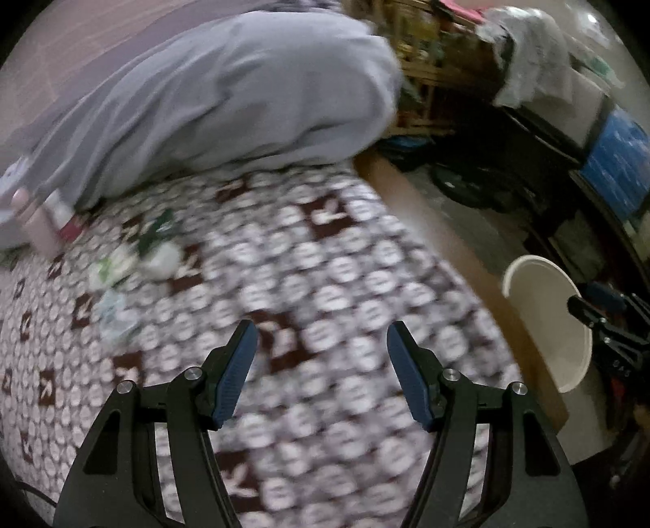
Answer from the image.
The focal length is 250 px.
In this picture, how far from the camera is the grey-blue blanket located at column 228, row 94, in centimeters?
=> Measured from the camera, the grey-blue blanket located at column 228, row 94 is 21.2 cm away.
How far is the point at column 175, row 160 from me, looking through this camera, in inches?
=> The estimated depth of the point at column 175, row 160 from the camera is 11.7 in.
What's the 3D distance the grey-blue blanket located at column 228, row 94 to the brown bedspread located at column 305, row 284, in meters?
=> The Euclidean distance from the grey-blue blanket located at column 228, row 94 to the brown bedspread located at column 305, row 284 measures 0.222 m.
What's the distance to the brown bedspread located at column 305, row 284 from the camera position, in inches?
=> The distance between the lens and the brown bedspread located at column 305, row 284 is 9.0 in.
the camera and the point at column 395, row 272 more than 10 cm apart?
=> yes
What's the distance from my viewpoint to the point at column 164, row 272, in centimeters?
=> Along the camera's viewing axis, the point at column 164, row 272 is 23.7 cm out.
